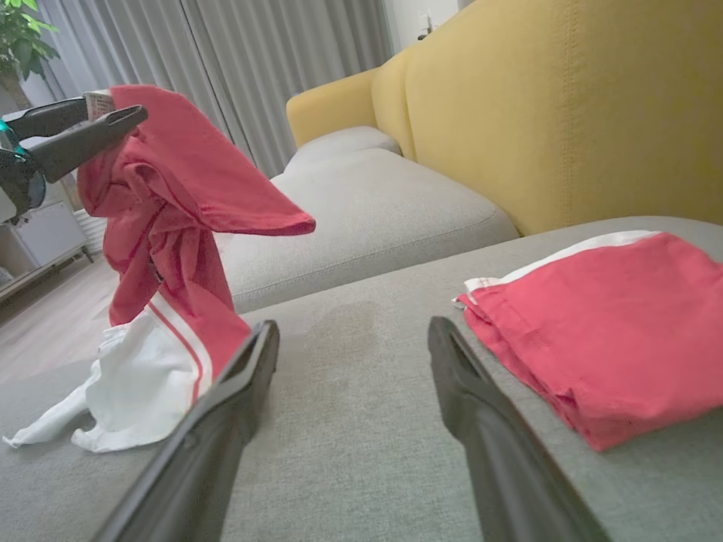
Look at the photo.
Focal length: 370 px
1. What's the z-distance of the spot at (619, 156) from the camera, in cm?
50.6 cm
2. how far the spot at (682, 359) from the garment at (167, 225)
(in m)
0.337 m
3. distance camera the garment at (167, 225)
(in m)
0.294 m
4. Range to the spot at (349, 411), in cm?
23.4 cm
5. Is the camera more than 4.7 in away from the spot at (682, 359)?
yes
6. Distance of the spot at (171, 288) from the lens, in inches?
12.0 in
